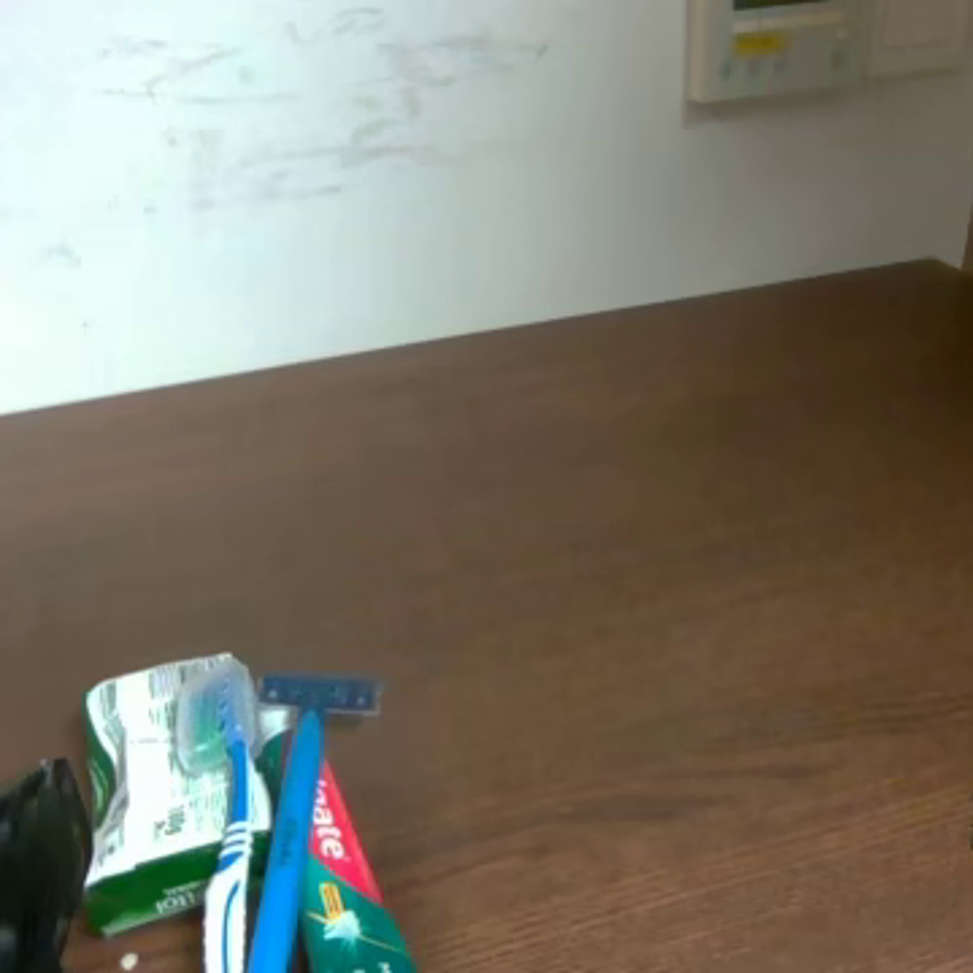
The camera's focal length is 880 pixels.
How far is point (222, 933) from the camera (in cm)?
23.6
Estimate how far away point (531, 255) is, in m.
0.622
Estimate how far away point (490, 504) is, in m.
0.451
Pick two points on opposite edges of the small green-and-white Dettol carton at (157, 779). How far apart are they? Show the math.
Actual span ≈ 8.7 cm
Endpoints: (155, 921), (159, 669)
Span in the image = √((159 − 155)² + (921 − 669)²) = 252 px
